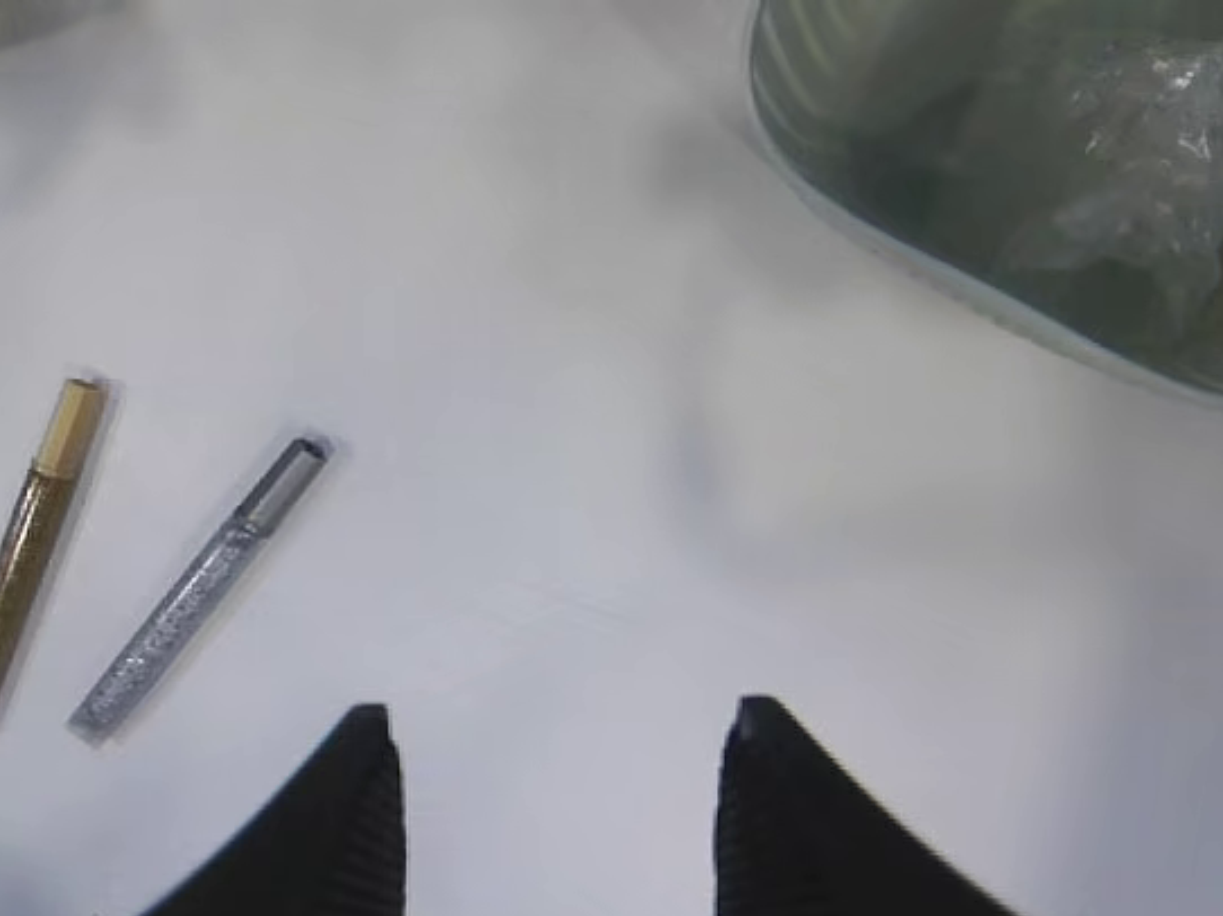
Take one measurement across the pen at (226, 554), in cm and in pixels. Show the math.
Real size ≈ 13.1 cm
Endpoints: (83, 737), (315, 443)
Apparent size = √((315 − 83)² + (737 − 443)²) = 375 px
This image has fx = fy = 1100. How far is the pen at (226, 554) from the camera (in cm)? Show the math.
Distance from the camera = focal length × real size ÷ apparent size = 1100 × 13.1 ÷ 375 = 38.4 cm
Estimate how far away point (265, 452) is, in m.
0.366
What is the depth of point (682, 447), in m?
0.331
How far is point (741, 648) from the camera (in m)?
0.329
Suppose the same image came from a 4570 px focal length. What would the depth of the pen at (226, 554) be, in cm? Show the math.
Distance from the camera = focal length × real size ÷ apparent size = 4570 × 13.1 ÷ 375 = 159.6 cm
